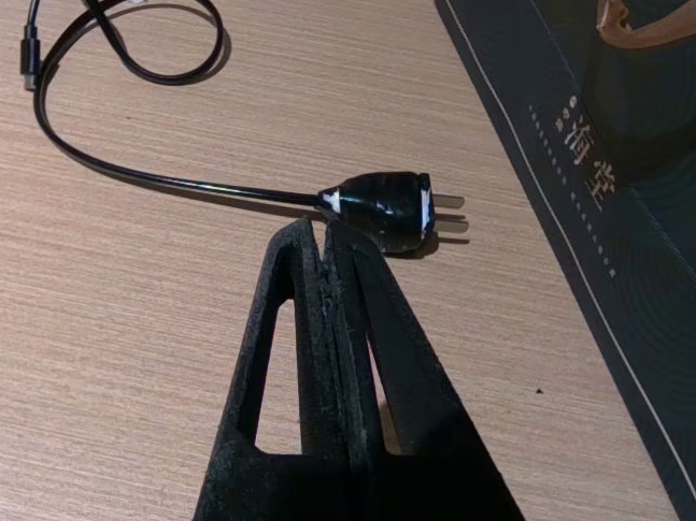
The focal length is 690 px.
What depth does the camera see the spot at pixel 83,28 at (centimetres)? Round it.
31

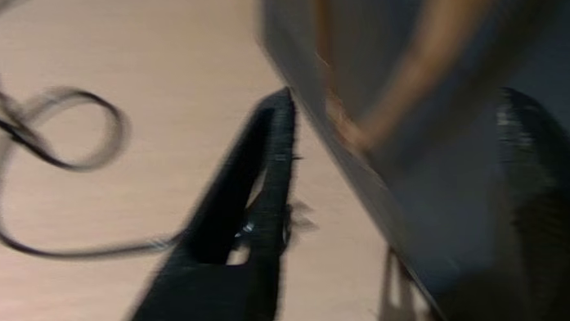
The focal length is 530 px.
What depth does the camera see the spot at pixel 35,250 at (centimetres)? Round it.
32

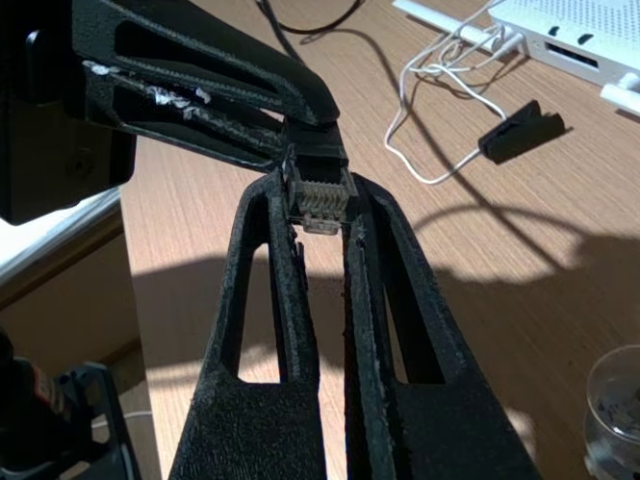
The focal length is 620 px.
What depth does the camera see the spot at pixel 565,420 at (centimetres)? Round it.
36

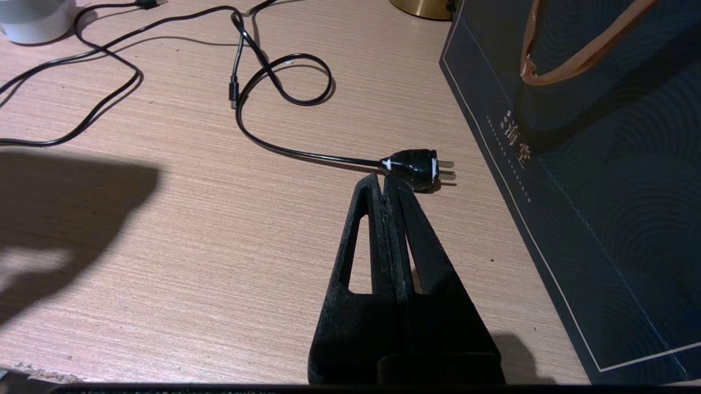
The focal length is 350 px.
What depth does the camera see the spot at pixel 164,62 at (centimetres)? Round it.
33

